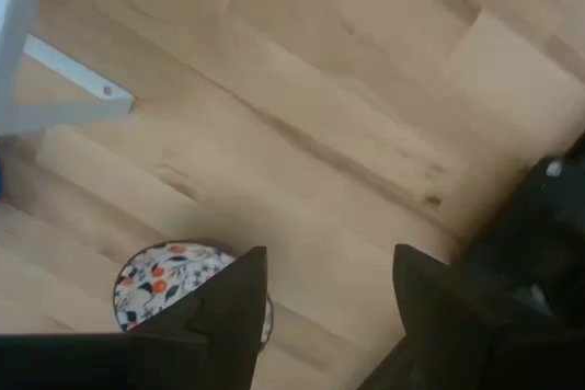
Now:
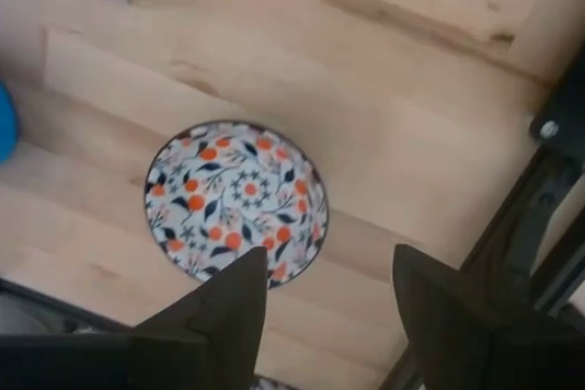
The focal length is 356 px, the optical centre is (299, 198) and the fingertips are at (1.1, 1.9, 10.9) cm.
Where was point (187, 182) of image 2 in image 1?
[155, 270]
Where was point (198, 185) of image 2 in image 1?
[164, 272]
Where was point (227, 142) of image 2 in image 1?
[196, 245]
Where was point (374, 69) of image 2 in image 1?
[329, 203]
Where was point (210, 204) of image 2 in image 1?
[172, 288]
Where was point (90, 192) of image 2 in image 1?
[60, 255]
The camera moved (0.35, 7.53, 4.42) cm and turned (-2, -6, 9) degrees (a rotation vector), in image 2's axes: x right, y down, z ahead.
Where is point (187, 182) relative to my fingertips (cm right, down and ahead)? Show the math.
Match in image 1: (155, 270)
Lens distortion: small
Without the rotation = (155, 270) rotated by (2, 6, -9) degrees = (209, 273)
Disparity in y = 273 - 182 = 91 px
Pixels from centre = 273 - 198 = 75 px
Depth = (focal length · move down - pixels from centre · move ahead) / disparity = (356 · 7.53 - 75 · 4.42) / 91 = (2680.68 - 331.5) / 91 = 2349.18 / 91 = 25.8 cm
Right of the camera = (x - centre x) · depth / focal length = (187 - 299) · 25.8 / 356 = -8.1 cm
Down from the camera = (y - centre y) · depth / focal length = (182 - 198) · 25.8 / 356 = -1.2 cm
From the fingertips = (right, down, depth) - fingertips = (-8.1, -1.2, 25.8) - (1.1, 1.9, 10.9) = (-9.2, -3.1, 14.9) cm
Between the fingers? no
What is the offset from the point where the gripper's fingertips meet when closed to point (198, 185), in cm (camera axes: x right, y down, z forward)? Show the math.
Match in image 1: (164, 272)
Lens distortion: small
Without the rotation = (164, 272) rotated by (2, 6, -9) degrees = (217, 274)
Disparity in y = 274 - 185 = 89 px
Pixels from centre = 274 - 198 = 76 px
Depth = (focal length · move down - pixels from centre · move ahead) / disparity = (356 · 7.53 - 76 · 4.42) / 89 = (2680.68 - 335.92) / 89 = 2344.76 / 89 = 26.3 cm
Right of the camera = (x - centre x) · depth / focal length = (198 - 299) · 26.3 / 356 = -7.5 cm
Down from the camera = (y - centre y) · depth / focal length = (185 - 198) · 26.3 / 356 = -1.0 cm
From the fingertips = (right, down, depth) - fingertips = (-7.5, -1.0, 26.3) - (1.1, 1.9, 10.9) = (-8.6, -2.9, 15.4) cm
Between the fingers? no
